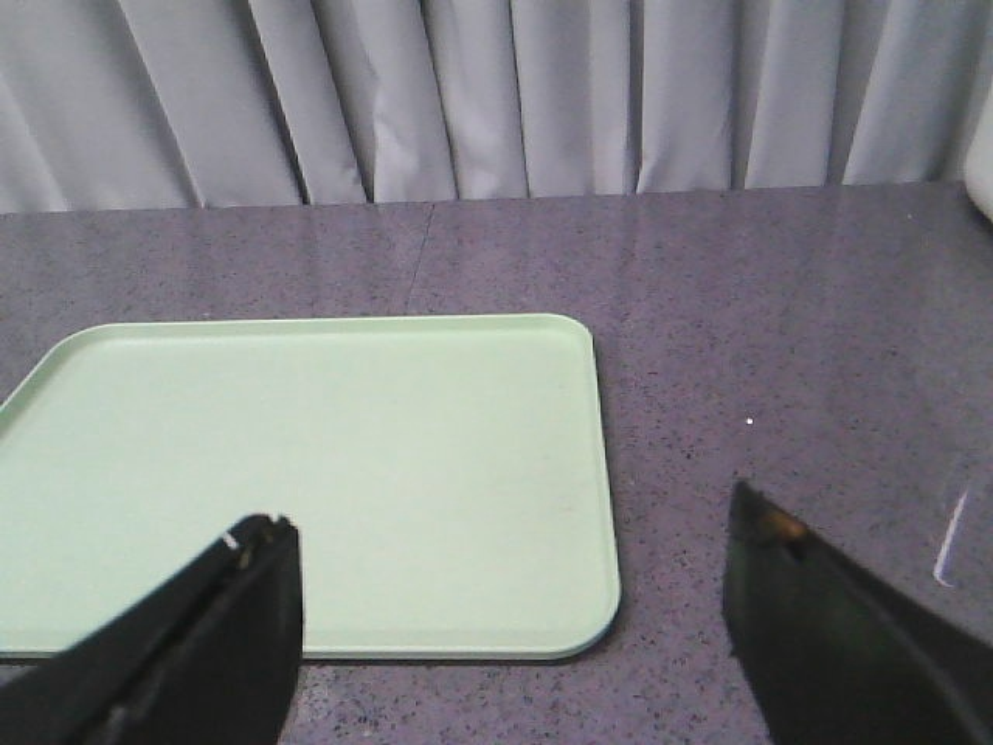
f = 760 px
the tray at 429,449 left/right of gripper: Left.
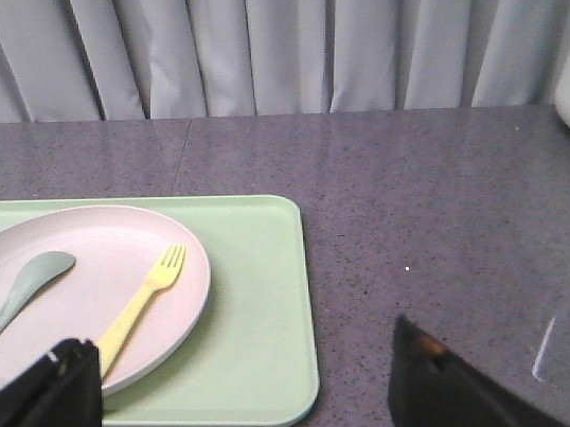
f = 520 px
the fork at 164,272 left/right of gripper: Left.
